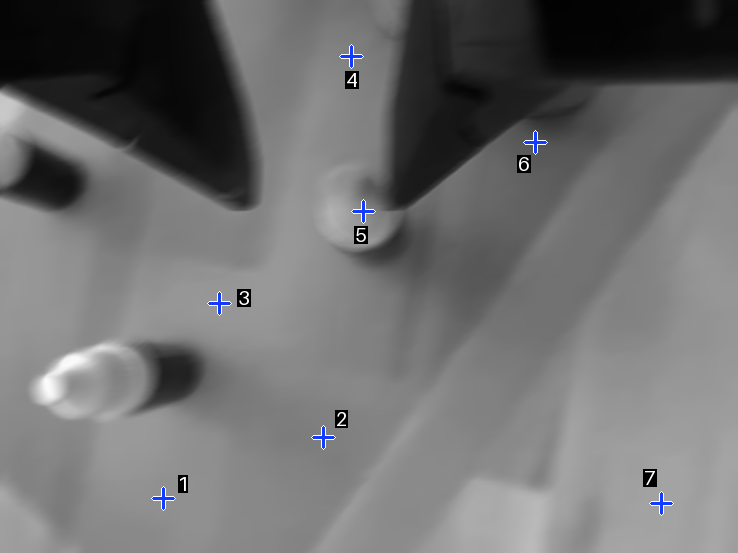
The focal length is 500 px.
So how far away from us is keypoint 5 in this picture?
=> 4.8 inches
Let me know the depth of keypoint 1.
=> 5.9 inches
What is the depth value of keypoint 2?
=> 5.7 inches
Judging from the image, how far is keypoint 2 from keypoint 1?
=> 2.1 inches
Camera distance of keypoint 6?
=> 5.7 inches
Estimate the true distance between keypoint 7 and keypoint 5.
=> 4.3 inches
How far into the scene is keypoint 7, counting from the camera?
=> 5.1 inches
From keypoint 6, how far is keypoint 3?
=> 4.2 inches
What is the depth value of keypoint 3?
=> 6.0 inches
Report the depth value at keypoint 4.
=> 6.2 inches
